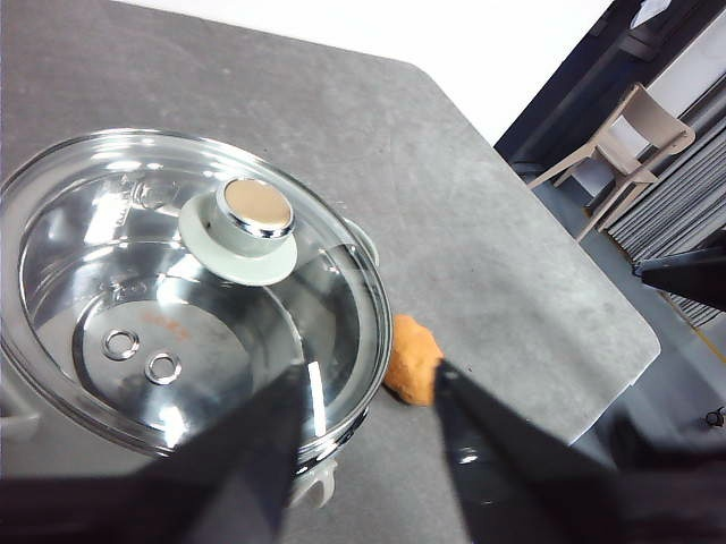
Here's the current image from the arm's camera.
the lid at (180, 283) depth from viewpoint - 40.4 cm.
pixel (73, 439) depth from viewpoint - 23.2 cm.
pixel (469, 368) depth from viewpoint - 60.3 cm.
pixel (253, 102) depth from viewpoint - 71.5 cm.
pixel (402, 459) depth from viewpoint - 47.2 cm.
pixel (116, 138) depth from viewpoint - 32.8 cm.
